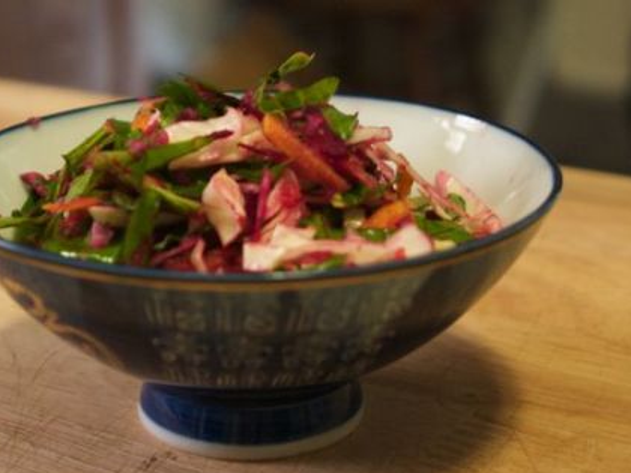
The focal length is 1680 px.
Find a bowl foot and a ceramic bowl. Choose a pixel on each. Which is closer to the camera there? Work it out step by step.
Bowl foot: pixel (250, 418), depth ≈ 43.0 cm
Ceramic bowl: pixel (269, 319), depth ≈ 38.2 cm
Depths: 38.2 < 43.0
Closer: ceramic bowl
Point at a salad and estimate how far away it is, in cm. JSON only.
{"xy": [244, 188], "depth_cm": 42.1}
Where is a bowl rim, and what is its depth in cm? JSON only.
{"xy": [250, 275], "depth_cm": 37.4}
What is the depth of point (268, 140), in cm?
42.7
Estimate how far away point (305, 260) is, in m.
0.402
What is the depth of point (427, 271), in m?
0.386
